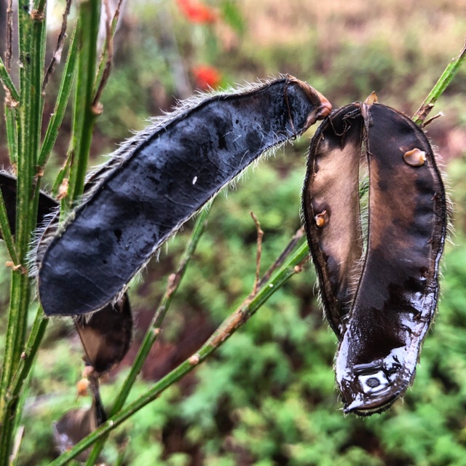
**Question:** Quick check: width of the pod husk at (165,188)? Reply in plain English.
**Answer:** From the image, the width of the pod husk at (165,188) is estimated at 0.5in.

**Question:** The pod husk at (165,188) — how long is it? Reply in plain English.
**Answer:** At full length, the pod husk at (165,188) measures close to 1.7in.

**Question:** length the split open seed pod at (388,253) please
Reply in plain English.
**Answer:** Physically, the split open seed pod at (388,253) is about 1.5in in length.

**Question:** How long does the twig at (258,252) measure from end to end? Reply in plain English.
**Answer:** The physical length of the twig at (258,252) comes to roughly 0.5in.

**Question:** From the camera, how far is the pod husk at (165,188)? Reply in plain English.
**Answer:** From the viewpoint of this photo, the pod husk at (165,188) is 3.1in away.

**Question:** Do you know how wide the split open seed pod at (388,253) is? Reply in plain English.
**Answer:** For the split open seed pod at (388,253), the width is 0.7in.

